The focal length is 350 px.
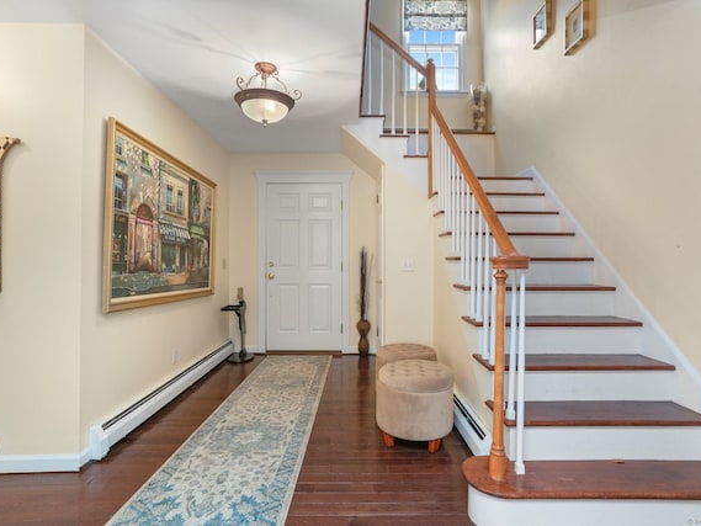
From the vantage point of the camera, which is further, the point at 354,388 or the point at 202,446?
the point at 354,388

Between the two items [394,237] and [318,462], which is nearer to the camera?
[318,462]

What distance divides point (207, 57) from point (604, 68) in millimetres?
2621

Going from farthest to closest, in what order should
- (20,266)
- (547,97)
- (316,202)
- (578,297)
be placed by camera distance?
1. (316,202)
2. (547,97)
3. (578,297)
4. (20,266)

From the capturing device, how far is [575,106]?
261 centimetres

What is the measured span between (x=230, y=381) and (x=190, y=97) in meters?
2.48

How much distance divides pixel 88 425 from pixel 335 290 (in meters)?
2.63

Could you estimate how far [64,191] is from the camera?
1965 mm

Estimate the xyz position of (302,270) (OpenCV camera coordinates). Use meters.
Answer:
(-0.58, 0.09, 4.27)

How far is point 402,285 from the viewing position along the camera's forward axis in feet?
10.9

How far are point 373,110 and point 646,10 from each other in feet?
9.74

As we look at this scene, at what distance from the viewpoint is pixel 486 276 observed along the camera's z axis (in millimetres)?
1906

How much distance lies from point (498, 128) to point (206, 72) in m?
3.09

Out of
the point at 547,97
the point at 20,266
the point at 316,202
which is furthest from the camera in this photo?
the point at 316,202

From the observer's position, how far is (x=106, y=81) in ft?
7.03

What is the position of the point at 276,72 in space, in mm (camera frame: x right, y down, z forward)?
(-505, -1314, 2421)

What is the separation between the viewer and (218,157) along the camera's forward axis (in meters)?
3.91

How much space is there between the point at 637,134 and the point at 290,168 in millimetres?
3303

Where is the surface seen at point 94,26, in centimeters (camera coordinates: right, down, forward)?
(-142, -131, 198)

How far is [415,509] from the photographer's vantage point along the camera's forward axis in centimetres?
161

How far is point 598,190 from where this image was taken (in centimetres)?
242

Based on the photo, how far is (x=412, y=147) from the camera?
3.58 metres

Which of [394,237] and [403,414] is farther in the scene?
[394,237]
